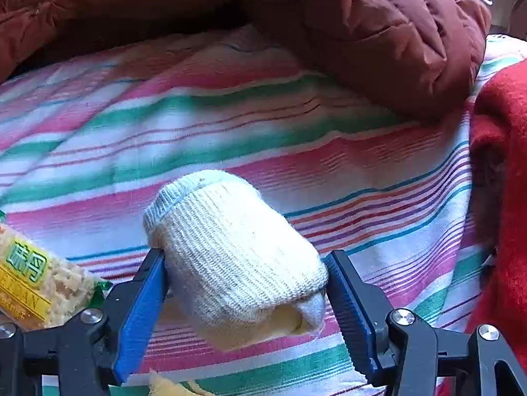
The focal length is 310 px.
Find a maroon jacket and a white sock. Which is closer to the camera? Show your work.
Maroon jacket: at (403, 39), depth ≈ 14.4 cm
White sock: at (246, 280), depth ≈ 9.9 cm
Comparison: 9.9 < 14.4
Closer to the camera: white sock
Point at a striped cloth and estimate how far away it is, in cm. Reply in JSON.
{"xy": [74, 144], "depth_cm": 19.8}
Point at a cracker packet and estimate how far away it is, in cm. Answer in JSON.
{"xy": [35, 286], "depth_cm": 13.0}
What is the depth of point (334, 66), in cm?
19.8
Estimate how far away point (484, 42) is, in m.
0.21
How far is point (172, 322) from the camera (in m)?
0.14
